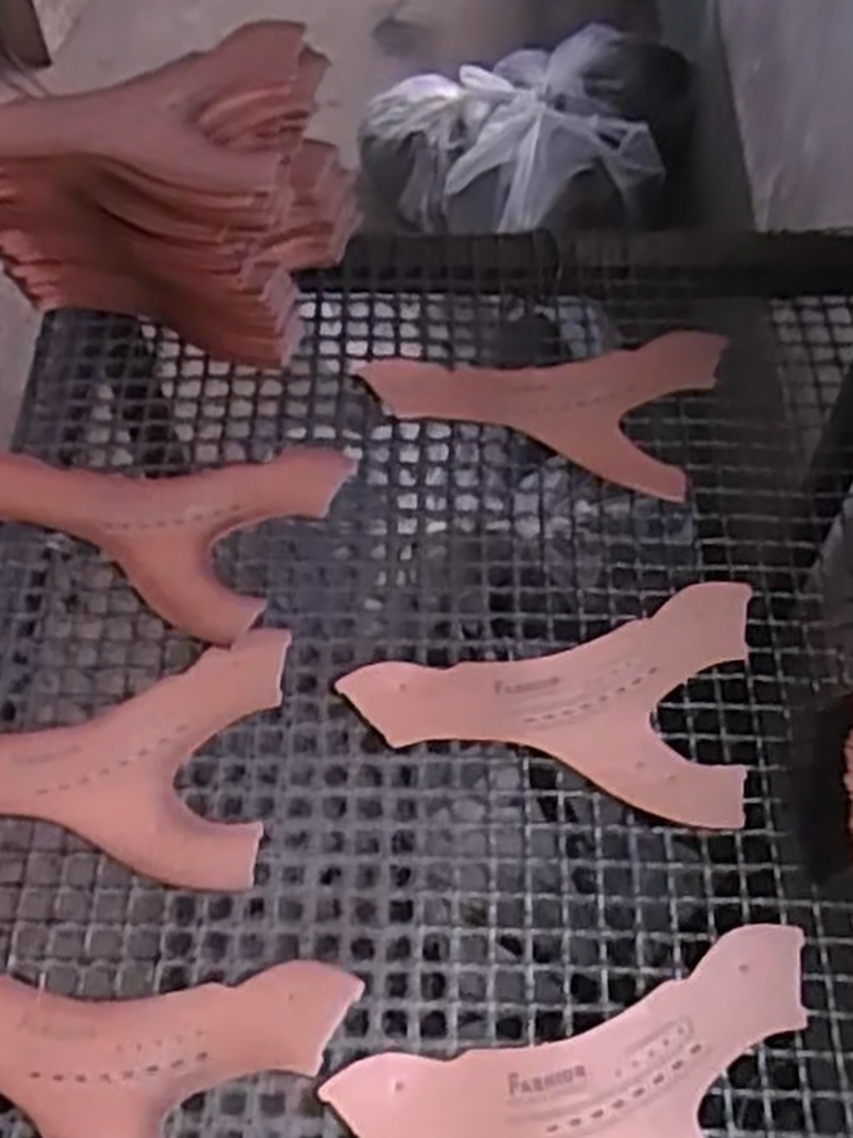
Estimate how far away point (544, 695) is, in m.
0.587
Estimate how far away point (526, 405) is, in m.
0.688
